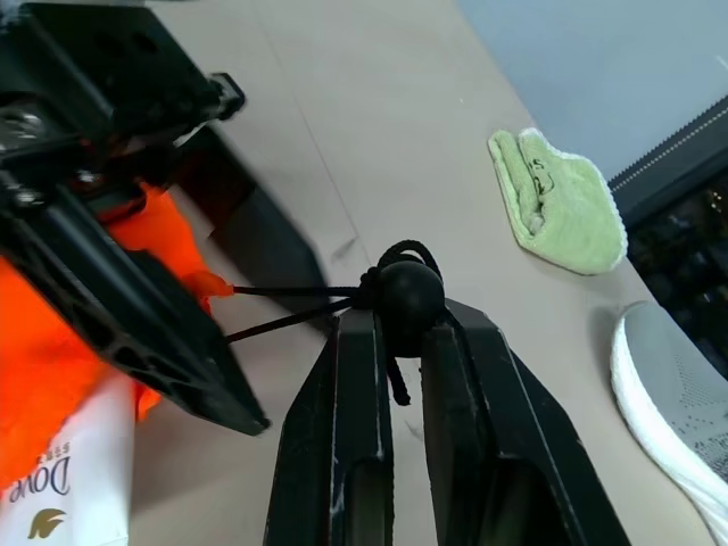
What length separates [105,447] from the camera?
15.5 centimetres

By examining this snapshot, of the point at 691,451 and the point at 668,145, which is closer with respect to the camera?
the point at 691,451

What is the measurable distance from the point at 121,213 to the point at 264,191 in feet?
0.149

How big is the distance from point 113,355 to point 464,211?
0.344m

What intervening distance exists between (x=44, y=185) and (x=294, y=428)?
7.3 centimetres

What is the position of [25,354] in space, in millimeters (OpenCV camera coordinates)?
(-113, 28, 151)

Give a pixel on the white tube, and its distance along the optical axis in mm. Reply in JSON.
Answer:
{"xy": [57, 484], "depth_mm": 148}

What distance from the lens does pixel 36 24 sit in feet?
0.296

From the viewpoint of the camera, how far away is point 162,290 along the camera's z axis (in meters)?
0.099

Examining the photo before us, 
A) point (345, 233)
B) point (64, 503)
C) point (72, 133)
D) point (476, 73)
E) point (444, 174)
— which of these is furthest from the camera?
point (476, 73)

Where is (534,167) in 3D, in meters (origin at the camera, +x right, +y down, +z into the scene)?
(0.171, -0.102, 0.432)

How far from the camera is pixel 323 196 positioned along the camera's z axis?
31.8cm

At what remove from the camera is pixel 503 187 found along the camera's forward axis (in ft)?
1.465

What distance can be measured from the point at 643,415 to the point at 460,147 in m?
0.289

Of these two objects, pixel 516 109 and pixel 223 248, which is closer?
pixel 223 248

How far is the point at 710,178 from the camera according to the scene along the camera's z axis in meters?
0.626

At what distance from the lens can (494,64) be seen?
63.3 cm

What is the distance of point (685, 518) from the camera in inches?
13.20
